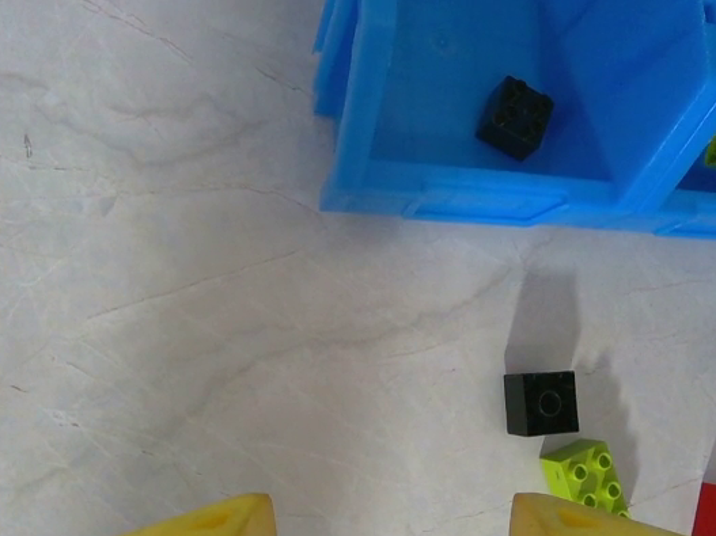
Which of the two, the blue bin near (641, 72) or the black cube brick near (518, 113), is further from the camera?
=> The black cube brick is farther.
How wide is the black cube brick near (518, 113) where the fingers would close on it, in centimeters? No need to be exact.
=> I'd put it at 4 centimeters.
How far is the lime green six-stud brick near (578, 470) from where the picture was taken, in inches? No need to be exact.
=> I'd estimate 11 inches.
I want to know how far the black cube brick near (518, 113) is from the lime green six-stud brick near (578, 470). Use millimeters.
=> Roughly 194 millimeters.
